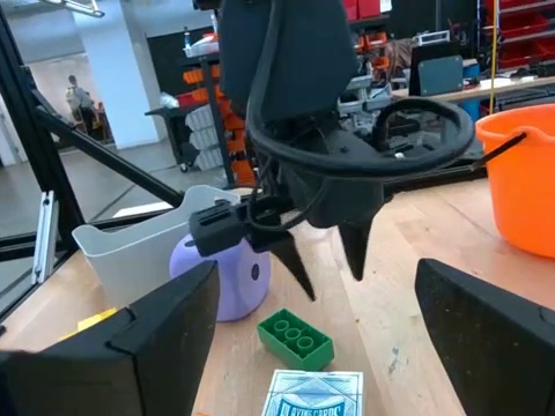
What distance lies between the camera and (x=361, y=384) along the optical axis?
10.00 inches

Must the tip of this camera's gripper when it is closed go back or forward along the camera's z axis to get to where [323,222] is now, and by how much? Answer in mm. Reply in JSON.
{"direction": "forward", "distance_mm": 105}

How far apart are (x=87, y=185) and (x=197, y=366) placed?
4477mm

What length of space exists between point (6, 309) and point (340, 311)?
43.8 cm

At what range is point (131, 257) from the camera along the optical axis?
1.316ft

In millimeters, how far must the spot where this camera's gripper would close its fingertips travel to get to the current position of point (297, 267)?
173

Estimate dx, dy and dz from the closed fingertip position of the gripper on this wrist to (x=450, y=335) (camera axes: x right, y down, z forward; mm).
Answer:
(29, 11, -22)

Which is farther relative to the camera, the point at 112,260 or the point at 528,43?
the point at 528,43

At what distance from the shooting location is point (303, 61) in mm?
169

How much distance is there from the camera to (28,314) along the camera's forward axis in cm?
46.5

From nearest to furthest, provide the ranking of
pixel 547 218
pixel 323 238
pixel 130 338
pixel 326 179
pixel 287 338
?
pixel 130 338 < pixel 326 179 < pixel 287 338 < pixel 547 218 < pixel 323 238

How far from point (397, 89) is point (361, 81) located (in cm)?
37.4

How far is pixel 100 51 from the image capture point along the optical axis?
184.08 inches

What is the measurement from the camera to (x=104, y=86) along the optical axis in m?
4.79

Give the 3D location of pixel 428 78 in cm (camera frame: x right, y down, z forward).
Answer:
(82.1, -70.8, 202.2)

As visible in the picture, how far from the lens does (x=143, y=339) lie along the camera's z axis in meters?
0.06

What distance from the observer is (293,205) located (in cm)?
25.9

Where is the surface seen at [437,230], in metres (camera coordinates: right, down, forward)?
(0.205, 0.029, 0.476)

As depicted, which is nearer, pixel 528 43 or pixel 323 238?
pixel 323 238

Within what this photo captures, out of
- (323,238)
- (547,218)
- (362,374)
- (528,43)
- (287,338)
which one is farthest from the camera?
(528,43)

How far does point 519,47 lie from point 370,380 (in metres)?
4.42

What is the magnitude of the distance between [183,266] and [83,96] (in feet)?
17.45

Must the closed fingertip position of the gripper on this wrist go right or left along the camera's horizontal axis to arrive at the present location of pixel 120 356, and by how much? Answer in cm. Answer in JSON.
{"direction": "left", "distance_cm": 3.5}

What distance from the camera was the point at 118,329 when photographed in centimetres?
6.5

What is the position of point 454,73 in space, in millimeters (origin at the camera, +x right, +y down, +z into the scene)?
(963, -731, 2013)

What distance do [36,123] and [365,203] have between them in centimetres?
56.7

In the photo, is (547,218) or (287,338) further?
(547,218)
